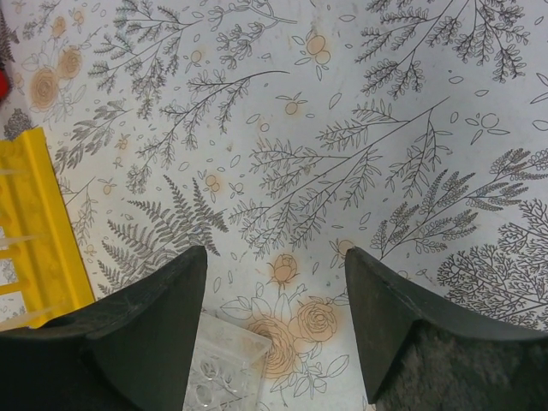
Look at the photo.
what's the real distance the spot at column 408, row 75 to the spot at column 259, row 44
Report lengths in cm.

My estimate is 10.3 centimeters.

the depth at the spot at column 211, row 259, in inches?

The camera is 10.7 inches from the spot at column 211, row 259.

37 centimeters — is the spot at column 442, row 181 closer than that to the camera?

yes

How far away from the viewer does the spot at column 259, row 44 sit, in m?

Close to 0.254 meters.

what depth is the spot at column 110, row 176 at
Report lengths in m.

About 0.315 meters.

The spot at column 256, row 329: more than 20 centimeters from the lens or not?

yes

